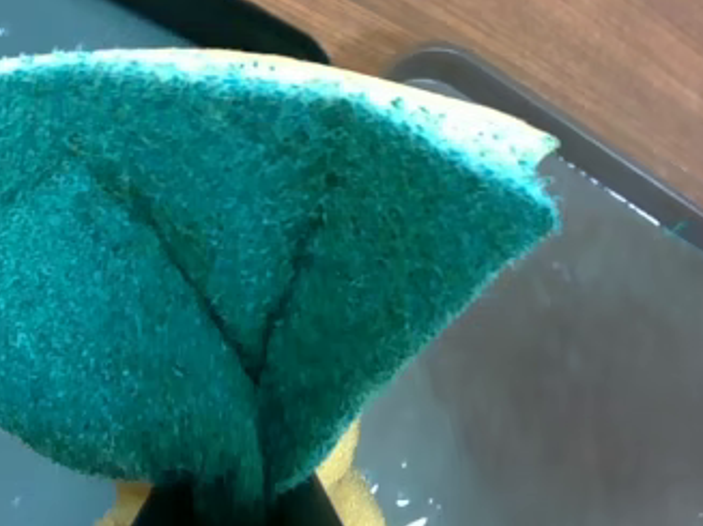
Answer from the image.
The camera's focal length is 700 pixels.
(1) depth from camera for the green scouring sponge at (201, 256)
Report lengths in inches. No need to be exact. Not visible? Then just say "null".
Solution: It's 3 inches away.
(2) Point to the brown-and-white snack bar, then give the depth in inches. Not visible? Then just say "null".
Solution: null
